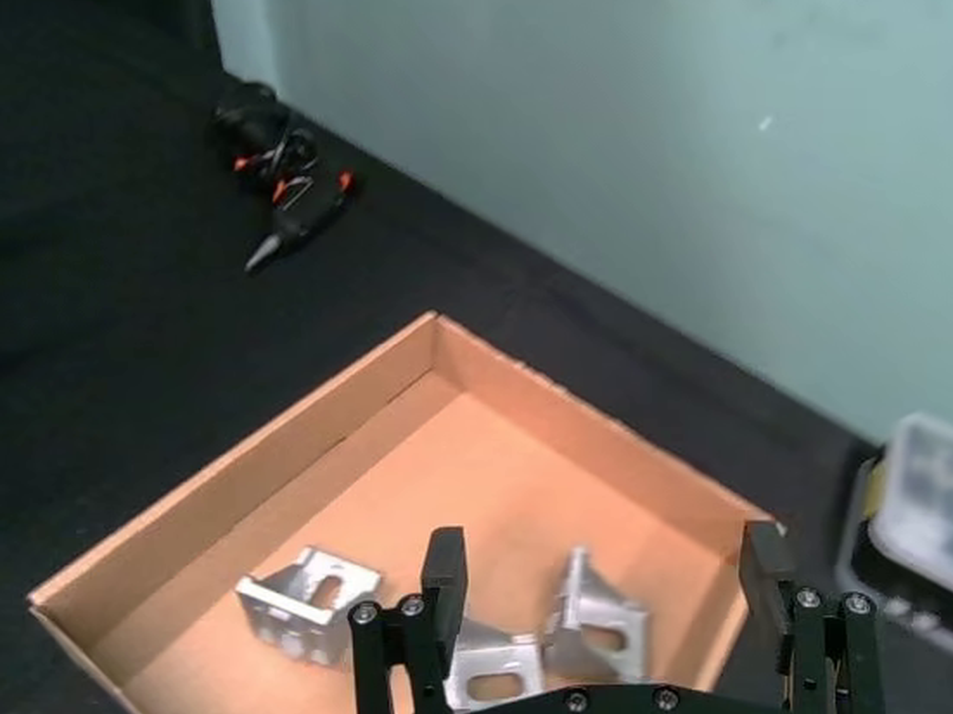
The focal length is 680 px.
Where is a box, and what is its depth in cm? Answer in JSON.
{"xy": [436, 433], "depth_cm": 34.9}
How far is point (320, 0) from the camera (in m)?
0.90
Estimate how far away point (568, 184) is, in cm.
79.9
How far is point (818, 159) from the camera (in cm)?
61.1
